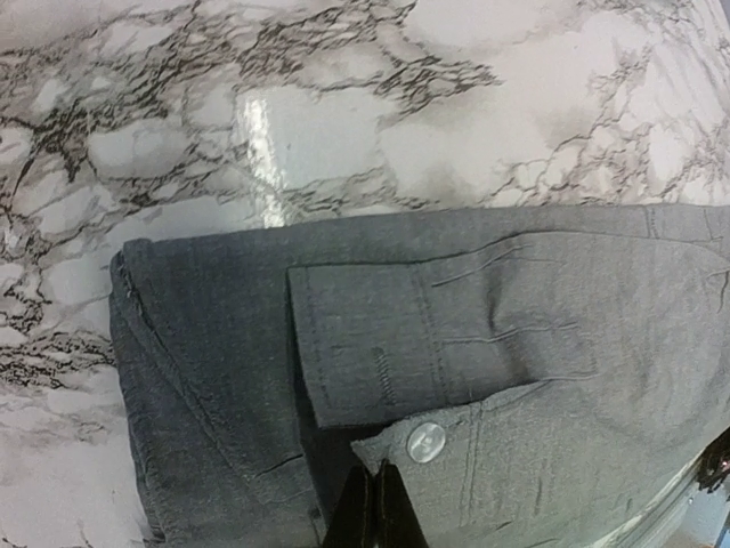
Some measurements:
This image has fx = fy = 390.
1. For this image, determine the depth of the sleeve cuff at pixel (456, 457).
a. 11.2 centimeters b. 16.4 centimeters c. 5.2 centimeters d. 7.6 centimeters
b. 16.4 centimeters
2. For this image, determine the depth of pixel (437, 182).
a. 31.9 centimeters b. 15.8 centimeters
b. 15.8 centimeters
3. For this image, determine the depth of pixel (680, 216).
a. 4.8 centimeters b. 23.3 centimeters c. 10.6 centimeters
b. 23.3 centimeters
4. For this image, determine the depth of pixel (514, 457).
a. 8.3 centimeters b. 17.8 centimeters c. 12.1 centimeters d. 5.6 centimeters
b. 17.8 centimeters
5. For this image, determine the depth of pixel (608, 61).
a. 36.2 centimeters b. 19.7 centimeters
b. 19.7 centimeters
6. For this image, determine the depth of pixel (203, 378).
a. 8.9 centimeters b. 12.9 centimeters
b. 12.9 centimeters
